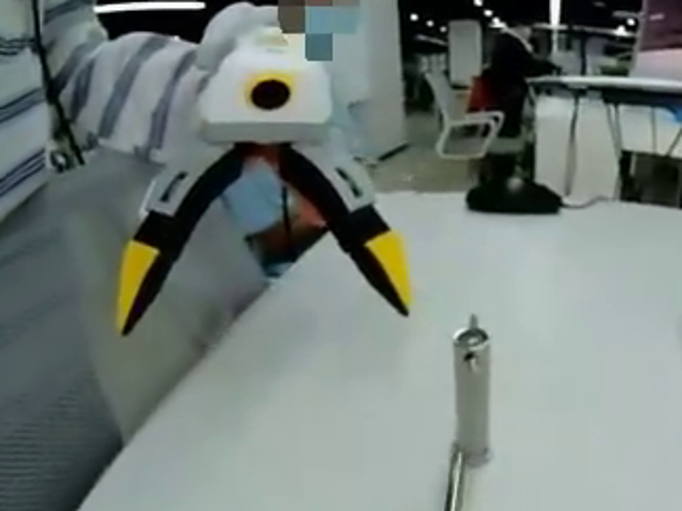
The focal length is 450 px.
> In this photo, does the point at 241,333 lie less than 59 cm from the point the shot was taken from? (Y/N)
Y.
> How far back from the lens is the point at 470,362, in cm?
I'd say 15.2 cm.
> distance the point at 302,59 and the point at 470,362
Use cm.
Approximately 18.2 cm.
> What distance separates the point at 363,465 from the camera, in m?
0.183 m from the camera.
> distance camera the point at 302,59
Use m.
That's 0.231 m.
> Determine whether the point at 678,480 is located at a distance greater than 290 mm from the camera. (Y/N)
N.
